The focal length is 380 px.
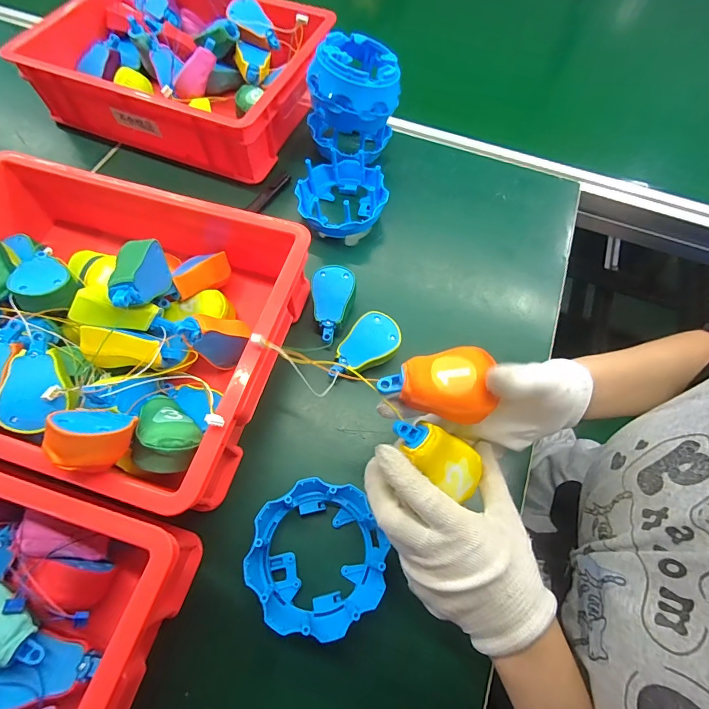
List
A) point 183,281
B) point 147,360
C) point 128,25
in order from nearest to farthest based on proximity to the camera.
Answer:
point 147,360 < point 183,281 < point 128,25

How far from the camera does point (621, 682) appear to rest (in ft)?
0.677

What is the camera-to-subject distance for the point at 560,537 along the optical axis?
1.158 ft

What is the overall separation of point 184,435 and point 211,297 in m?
0.150

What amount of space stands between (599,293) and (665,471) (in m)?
1.187

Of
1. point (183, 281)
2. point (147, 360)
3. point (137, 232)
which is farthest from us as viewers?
point (137, 232)

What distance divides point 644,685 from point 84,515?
1.109 feet

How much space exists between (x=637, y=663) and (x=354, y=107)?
0.504m

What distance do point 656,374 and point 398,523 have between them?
0.243 m

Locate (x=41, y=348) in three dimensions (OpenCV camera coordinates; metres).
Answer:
(-0.254, -0.005, 0.310)

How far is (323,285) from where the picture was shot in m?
0.394

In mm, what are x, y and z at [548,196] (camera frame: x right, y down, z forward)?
(256, -208, 503)

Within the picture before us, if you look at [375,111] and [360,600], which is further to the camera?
[375,111]

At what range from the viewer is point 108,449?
246 millimetres

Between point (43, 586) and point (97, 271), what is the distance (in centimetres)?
25.9

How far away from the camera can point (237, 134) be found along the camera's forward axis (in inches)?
16.79

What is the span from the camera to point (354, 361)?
366 millimetres

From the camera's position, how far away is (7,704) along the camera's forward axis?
0.243 m

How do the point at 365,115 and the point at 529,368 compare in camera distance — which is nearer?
the point at 529,368

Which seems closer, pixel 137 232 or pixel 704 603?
pixel 704 603

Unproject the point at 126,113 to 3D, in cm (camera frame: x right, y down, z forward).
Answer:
(-28.2, -29.7, 47.0)

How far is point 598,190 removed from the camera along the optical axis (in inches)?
20.79

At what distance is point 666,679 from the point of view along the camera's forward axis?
0.189 meters
